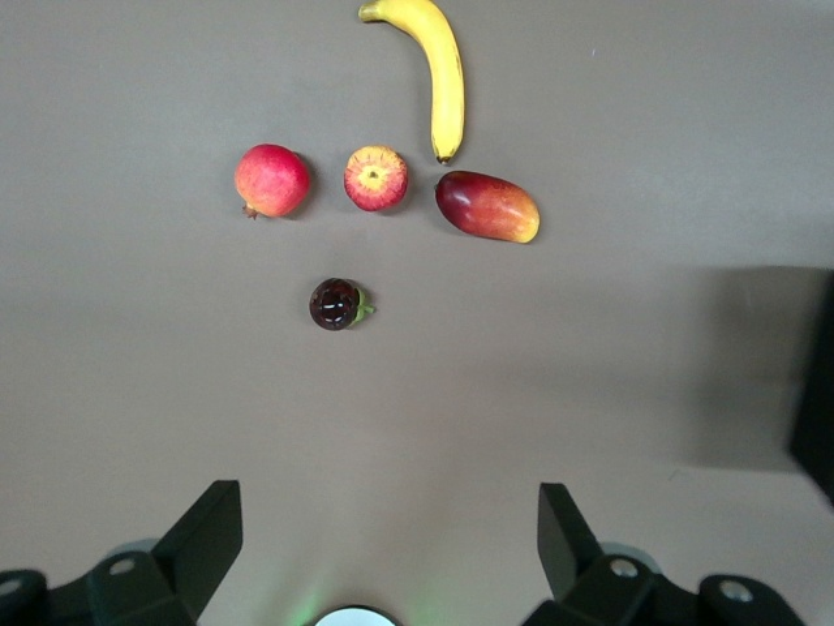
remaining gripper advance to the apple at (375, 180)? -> 0.392 m
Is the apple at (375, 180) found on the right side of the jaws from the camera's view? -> No
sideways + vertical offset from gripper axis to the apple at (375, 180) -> Left 0.039 m / up 0.176 m
